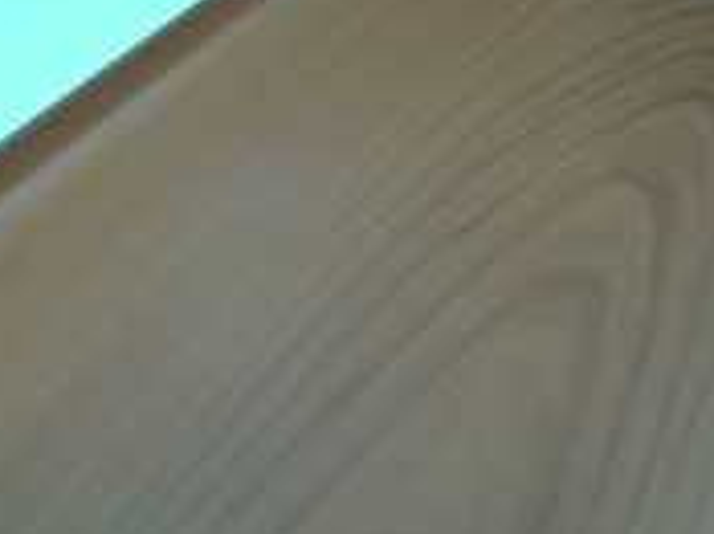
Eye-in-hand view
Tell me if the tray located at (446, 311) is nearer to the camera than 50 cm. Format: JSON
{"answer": true}
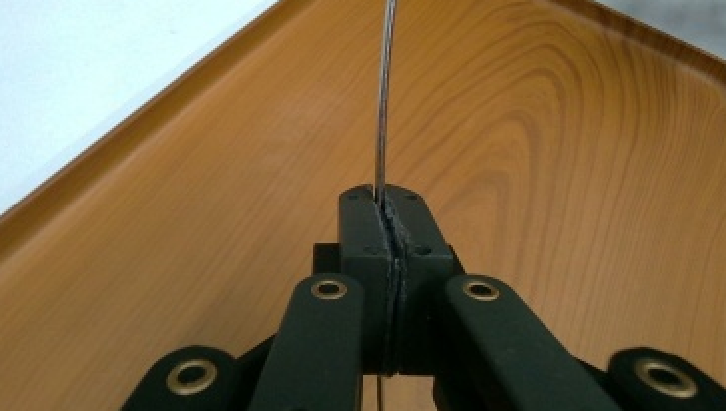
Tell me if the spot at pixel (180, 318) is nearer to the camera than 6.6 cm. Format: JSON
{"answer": false}
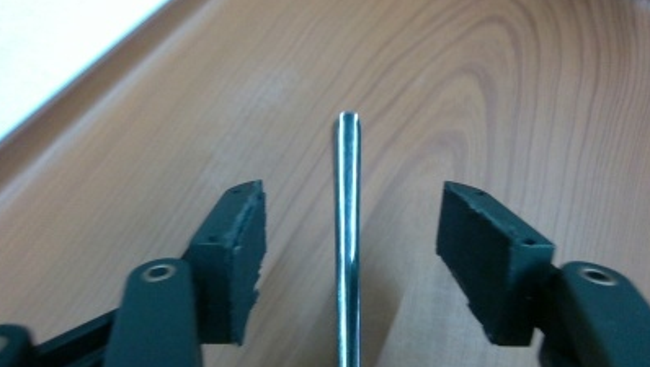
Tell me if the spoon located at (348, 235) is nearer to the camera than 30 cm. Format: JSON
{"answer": true}
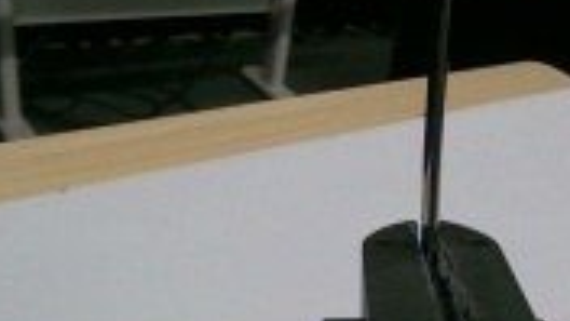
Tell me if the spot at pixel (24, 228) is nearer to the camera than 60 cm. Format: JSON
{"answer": true}
